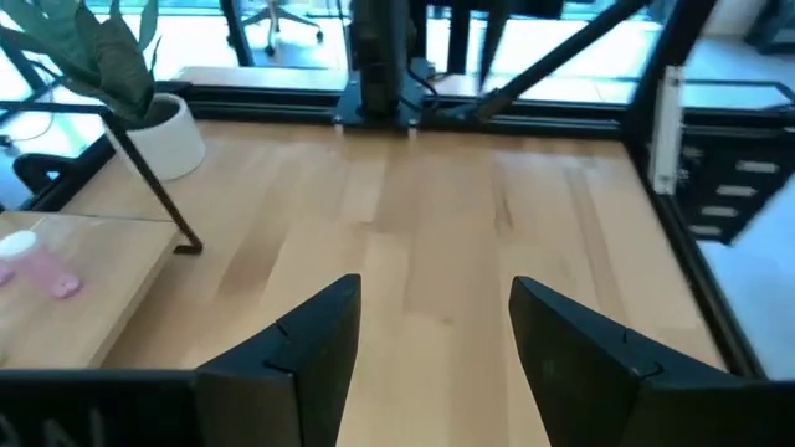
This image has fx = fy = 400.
Measured at the fingertips, my distance to the white cap at (18,242) is 36.0 cm.
